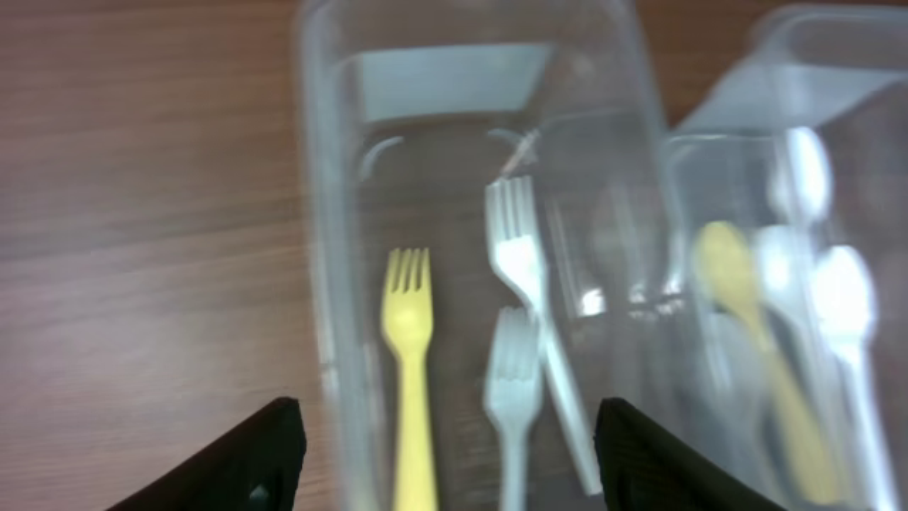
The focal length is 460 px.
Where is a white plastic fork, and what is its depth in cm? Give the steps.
Location: (512, 399)
Endpoints: (485, 409), (539, 409)
Apparent size = 539 - 485 = 54 px
True size ~ 2.9 cm
Depth = focal length * true size / apparent size = 460 * 2.9 / 54 = 24.7 cm
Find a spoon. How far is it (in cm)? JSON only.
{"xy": [727, 268], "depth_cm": 26.0}
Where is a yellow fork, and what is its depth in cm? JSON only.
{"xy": [407, 283], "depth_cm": 24.6}
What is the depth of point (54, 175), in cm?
24.1
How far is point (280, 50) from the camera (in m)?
0.270
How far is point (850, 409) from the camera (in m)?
0.257
